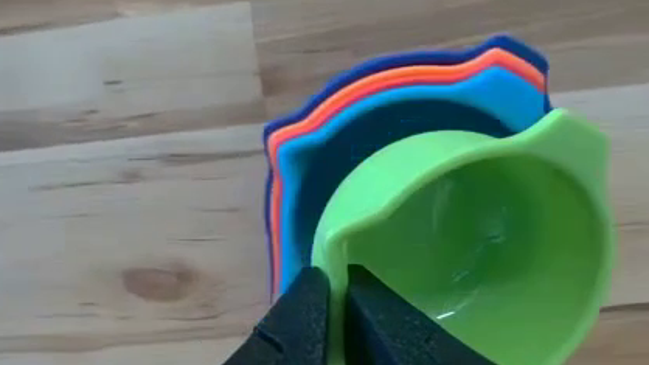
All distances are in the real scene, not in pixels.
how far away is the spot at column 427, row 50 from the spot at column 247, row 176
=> 8.2cm
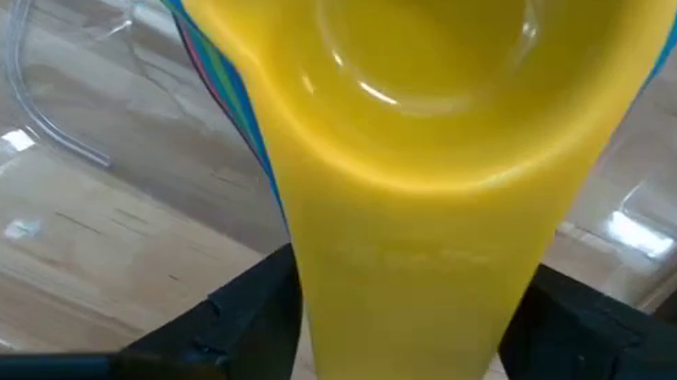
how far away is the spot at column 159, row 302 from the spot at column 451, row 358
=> 13.5cm
